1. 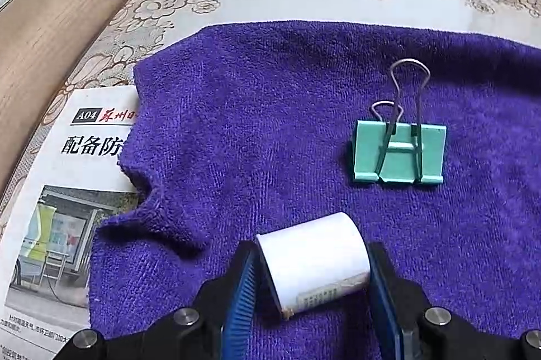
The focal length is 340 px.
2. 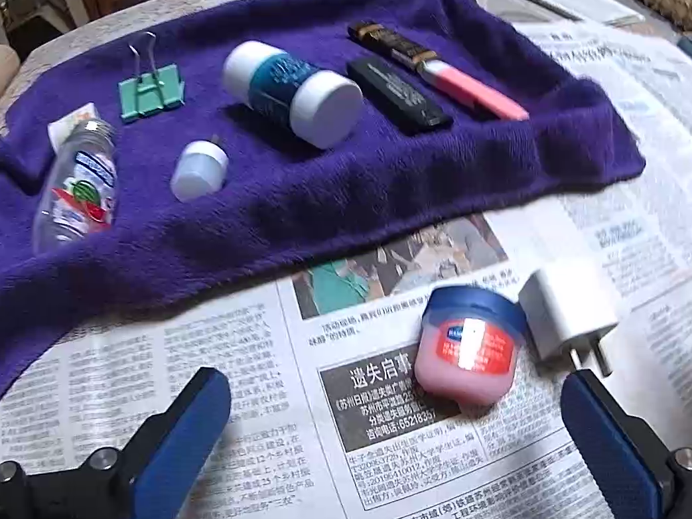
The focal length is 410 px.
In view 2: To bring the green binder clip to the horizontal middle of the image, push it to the right.
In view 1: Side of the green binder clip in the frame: right.
